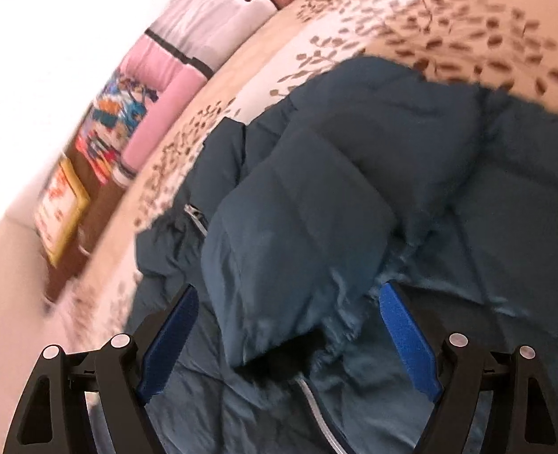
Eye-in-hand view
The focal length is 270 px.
The distance between the lens and the sleeve located at column 301, row 222 is 162 mm.
Of the point at column 428, row 250 and the point at column 293, row 58, the lower depth value goes to the point at column 428, row 250.
The point at column 400, row 24 has a depth from the camera of 288 mm.
The actual distance between the point at column 490, row 259 and the point at column 428, row 250 is close to 41 mm.
From the point at column 293, row 58 to the sleeve located at column 301, row 222 it is 405 mm.
